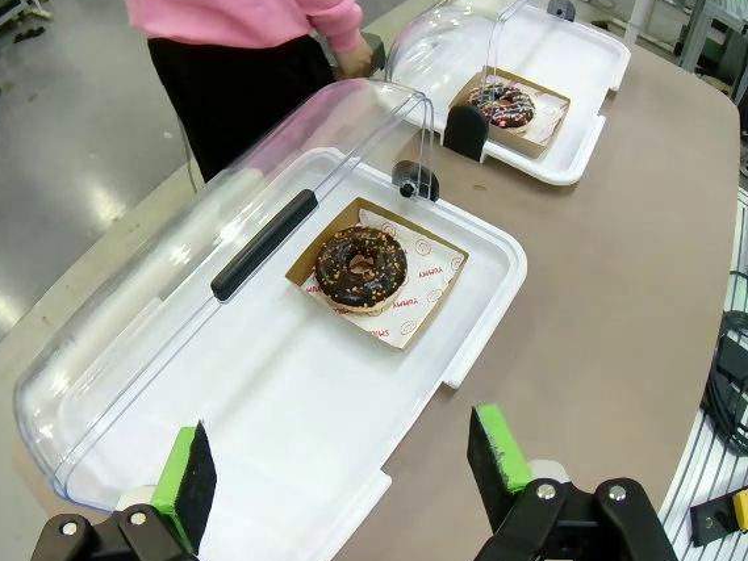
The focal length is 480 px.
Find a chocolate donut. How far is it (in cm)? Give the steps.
Position in the image: (360, 264)
Edge pixels: (321, 249), (398, 288)
Size in pixels = √((398 - 321)² + (288 - 249)²) = 86 px
Physical size ≈ 8.9 cm
Depth = focal length × physical size / size in pixels = 480 × 8.9 / 86 = 49.7 cm
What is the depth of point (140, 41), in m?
2.649
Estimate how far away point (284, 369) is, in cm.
45.6
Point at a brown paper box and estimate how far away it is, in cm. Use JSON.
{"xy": [501, 135], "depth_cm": 56.5}
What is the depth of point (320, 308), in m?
0.487
